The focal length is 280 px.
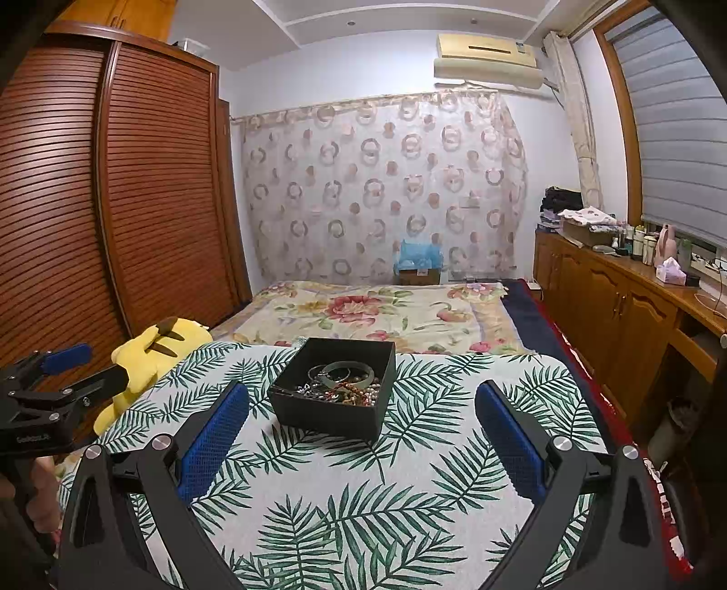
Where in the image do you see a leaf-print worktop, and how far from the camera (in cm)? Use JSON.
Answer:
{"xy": [363, 499], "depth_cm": 21.9}

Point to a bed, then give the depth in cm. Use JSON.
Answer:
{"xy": [385, 313], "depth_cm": 125.9}

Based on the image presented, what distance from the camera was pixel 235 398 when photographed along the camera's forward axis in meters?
0.097

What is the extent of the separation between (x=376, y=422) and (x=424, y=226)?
79.23 inches

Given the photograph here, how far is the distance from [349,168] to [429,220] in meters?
0.746

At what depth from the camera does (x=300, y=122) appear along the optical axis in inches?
73.79

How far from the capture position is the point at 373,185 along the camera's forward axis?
6.624 feet

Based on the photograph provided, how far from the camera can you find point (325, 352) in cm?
40.2

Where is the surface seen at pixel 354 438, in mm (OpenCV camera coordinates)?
(-8, 150, 292)

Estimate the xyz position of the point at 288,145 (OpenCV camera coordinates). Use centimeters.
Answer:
(-60.2, -130.6, 196.4)

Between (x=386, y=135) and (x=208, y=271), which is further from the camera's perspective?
(x=386, y=135)

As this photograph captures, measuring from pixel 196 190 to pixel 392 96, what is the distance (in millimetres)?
1603

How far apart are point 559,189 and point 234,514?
93.88 inches

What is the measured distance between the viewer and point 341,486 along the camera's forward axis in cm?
23.5

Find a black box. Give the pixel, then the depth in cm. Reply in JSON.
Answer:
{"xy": [333, 392], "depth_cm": 33.6}

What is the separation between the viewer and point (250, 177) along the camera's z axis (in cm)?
210.2

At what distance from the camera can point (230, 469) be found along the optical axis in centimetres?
25.1

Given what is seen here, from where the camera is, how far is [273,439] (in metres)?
0.297

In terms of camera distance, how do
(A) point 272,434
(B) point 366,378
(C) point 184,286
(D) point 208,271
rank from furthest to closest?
1. (D) point 208,271
2. (C) point 184,286
3. (B) point 366,378
4. (A) point 272,434

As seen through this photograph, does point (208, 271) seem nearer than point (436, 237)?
Yes
